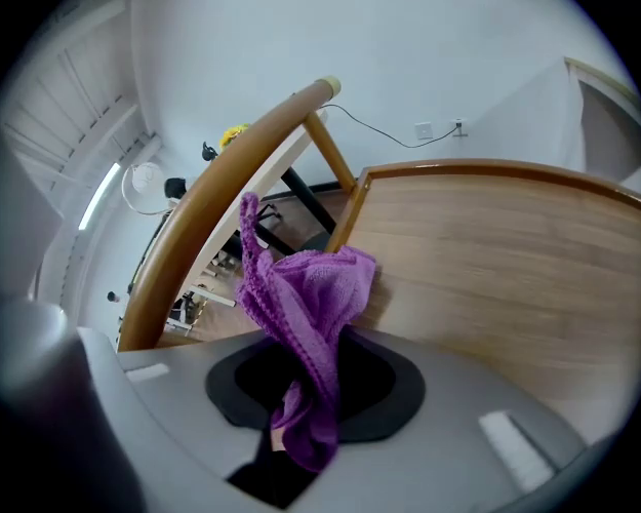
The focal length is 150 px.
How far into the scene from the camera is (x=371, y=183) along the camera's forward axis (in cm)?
17.8

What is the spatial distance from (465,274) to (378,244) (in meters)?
0.07

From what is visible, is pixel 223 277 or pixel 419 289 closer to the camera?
pixel 419 289

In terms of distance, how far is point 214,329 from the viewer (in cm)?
145.3

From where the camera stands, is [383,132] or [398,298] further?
[383,132]

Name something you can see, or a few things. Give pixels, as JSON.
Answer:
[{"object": "cloth", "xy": [308, 290]}]

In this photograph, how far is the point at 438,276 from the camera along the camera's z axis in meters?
0.10

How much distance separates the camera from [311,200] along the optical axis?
2.403 feet

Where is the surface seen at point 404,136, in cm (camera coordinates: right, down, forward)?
(47.5, -67.0, 66.3)

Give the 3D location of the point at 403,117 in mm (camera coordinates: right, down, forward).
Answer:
(432, -719, 566)

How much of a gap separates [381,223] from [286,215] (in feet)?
5.59

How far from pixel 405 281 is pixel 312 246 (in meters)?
1.03

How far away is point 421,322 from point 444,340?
0.065ft

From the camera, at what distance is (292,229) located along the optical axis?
5.062ft

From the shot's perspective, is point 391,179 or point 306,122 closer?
point 306,122

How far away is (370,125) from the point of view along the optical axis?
2.305ft

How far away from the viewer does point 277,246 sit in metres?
1.04

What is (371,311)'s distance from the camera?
115 millimetres
